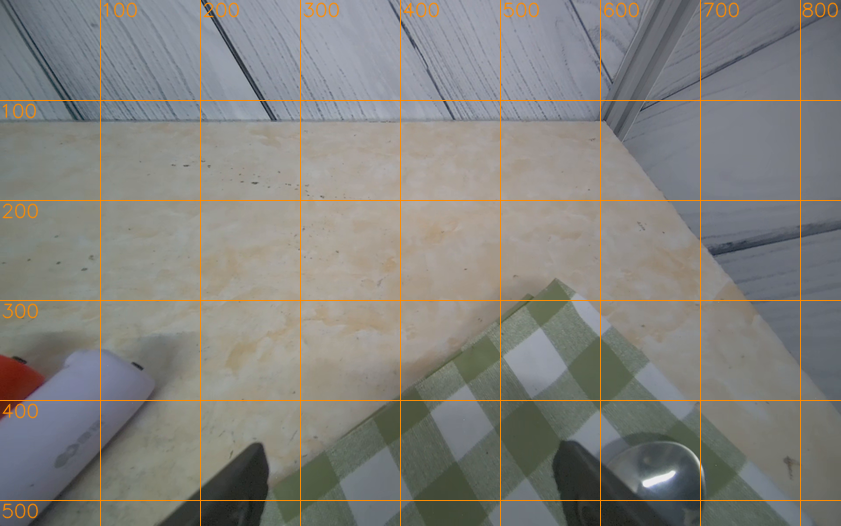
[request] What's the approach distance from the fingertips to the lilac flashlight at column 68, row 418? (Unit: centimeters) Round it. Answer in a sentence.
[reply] The fingertips would draw even with the lilac flashlight at column 68, row 418 after a forward move of 3 centimetres.
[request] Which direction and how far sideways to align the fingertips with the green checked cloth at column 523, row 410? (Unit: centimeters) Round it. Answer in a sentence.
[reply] Measured left/right from the fingertips, the green checked cloth at column 523, row 410 sits 5 centimetres to the right.
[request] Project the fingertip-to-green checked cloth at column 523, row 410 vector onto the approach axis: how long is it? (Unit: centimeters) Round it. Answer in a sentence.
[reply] The remaining forward travel before the fingers are even with the green checked cloth at column 523, row 410 is 5 centimetres.
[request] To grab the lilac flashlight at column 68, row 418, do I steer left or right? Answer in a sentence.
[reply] In this image, the lilac flashlight at column 68, row 418 sits on the gripper's left.
